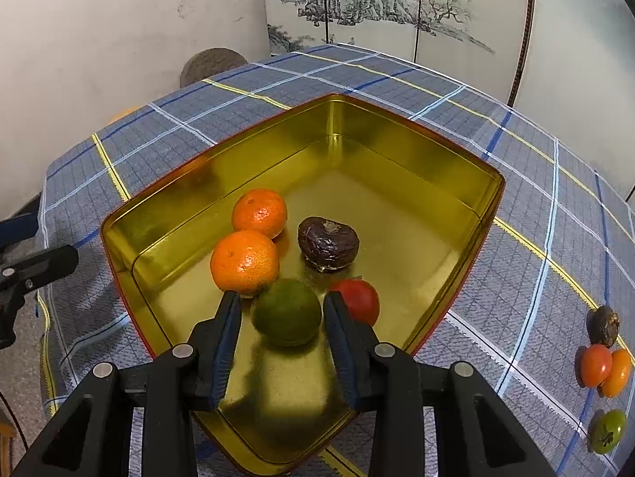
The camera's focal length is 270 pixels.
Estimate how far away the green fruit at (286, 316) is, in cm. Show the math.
Real size ≈ 3.3 cm
Edges: (266, 337), (312, 290)
Size in the image = √((312 - 266)² + (337 - 290)²) = 66 px
Depth = focal length · real size / size in the image = 270 · 3.3 / 66 = 13.5 cm
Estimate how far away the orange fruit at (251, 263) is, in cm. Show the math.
Real size ≈ 3.9 cm
Edges: (212, 253), (278, 270)
Size in the image = √((278 - 212)² + (270 - 253)²) = 68 px
Depth = focal length · real size / size in the image = 270 · 3.9 / 68 = 15.5 cm
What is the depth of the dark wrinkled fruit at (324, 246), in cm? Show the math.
Real size ≈ 3.6 cm
Edges: (297, 238), (356, 255)
Size in the image = √((356 - 297)² + (255 - 238)²) = 61 px
Depth = focal length · real size / size in the image = 270 · 3.6 / 61 = 15.9 cm
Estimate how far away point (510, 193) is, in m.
0.202
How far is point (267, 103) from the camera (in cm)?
33.6
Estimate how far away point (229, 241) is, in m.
0.153
